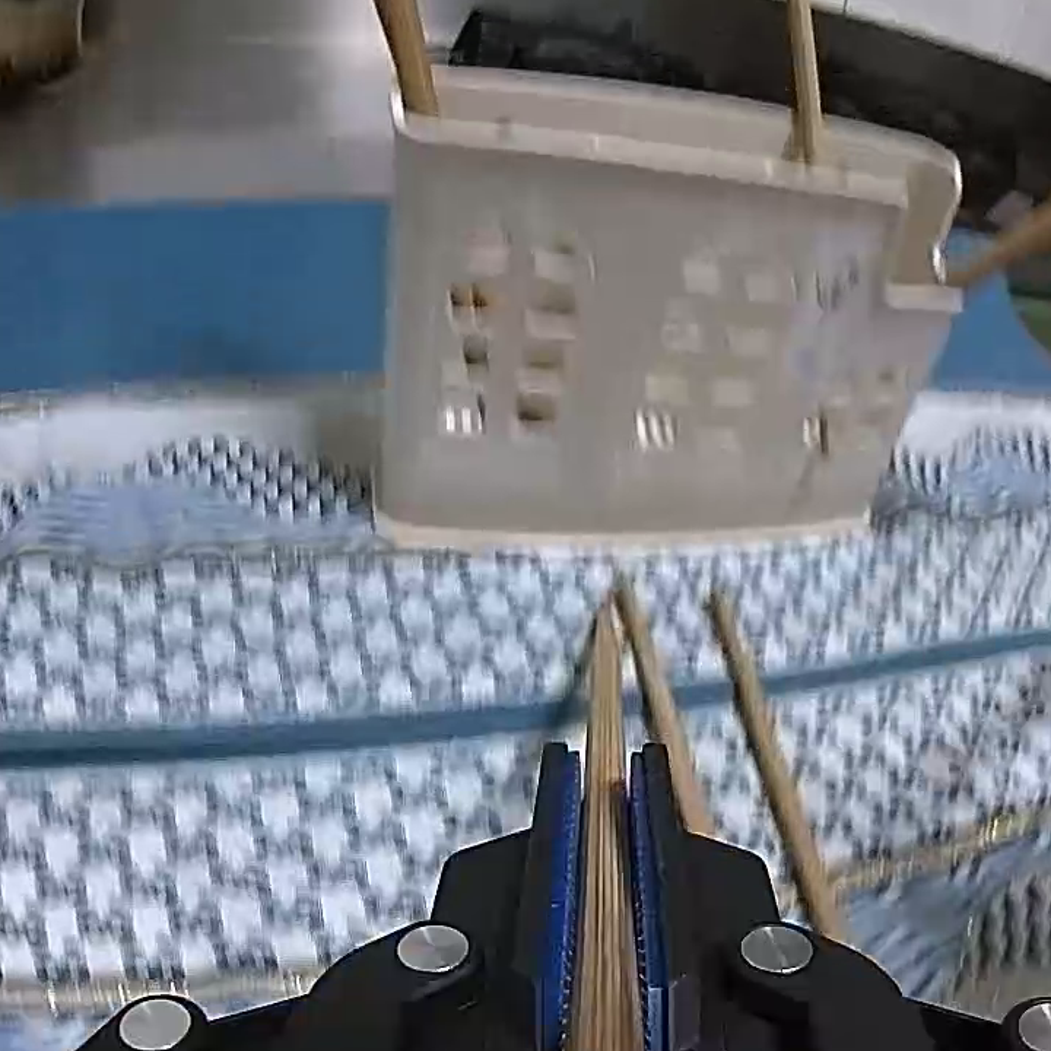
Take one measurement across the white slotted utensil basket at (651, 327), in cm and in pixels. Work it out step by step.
Real span: about 15.2 cm
Edges: (662, 536), (683, 92)
Span in pixels = sqrt((683 - 662)^2 + (536 - 92)^2) = 444 px
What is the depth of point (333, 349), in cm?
37.4
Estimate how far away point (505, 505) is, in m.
0.295
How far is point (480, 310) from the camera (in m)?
0.244
